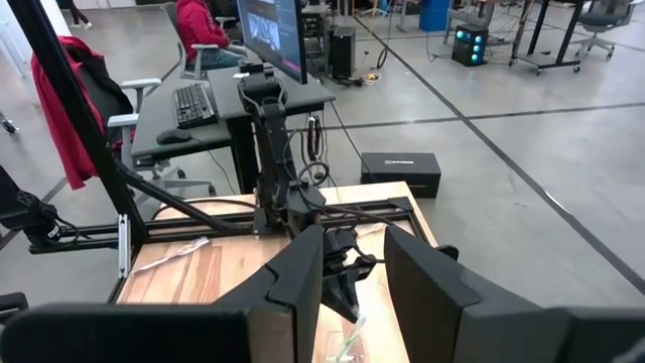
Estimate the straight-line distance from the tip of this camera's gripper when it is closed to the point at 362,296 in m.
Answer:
0.660

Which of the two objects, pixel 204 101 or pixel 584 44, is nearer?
pixel 204 101

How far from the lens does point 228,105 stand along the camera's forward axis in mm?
1260

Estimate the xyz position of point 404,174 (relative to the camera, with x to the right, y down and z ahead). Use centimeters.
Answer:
(57.4, -5.7, 227.9)

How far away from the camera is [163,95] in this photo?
157.1 cm

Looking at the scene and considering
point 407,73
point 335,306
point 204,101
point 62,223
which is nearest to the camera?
point 335,306

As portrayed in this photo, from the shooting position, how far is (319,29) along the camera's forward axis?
4199 mm

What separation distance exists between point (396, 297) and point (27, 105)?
5538 millimetres

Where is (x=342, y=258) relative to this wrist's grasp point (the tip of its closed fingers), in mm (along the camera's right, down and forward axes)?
(23, 108, 441)

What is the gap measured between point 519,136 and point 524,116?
0.507m

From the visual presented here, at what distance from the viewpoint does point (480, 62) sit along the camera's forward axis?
16.084ft

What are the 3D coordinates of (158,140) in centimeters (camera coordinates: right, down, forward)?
(-59.2, -15.4, 118.1)

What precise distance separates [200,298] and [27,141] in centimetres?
378.5

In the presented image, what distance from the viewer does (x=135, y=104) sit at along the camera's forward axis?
2.185 metres

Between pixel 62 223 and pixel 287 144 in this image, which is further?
pixel 62 223

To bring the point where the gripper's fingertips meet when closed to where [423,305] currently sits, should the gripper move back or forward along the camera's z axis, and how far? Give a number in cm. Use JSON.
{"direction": "back", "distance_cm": 3.6}

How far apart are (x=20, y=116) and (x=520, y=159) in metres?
5.369

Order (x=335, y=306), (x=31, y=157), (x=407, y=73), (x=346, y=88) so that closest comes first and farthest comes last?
1. (x=335, y=306)
2. (x=31, y=157)
3. (x=346, y=88)
4. (x=407, y=73)

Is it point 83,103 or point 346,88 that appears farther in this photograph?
point 346,88

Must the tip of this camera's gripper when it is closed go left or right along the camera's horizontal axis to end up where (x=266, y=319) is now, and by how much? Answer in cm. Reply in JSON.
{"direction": "left", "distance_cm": 1.8}

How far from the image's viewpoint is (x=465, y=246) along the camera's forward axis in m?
2.020

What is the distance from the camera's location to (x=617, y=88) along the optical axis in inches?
155.98

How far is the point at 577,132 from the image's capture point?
10.340ft

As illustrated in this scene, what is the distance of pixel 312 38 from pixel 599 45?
440.7 cm

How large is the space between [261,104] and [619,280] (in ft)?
7.214

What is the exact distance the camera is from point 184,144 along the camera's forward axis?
1192 mm

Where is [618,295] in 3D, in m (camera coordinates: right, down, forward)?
(1.555, 0.592, 1.707)
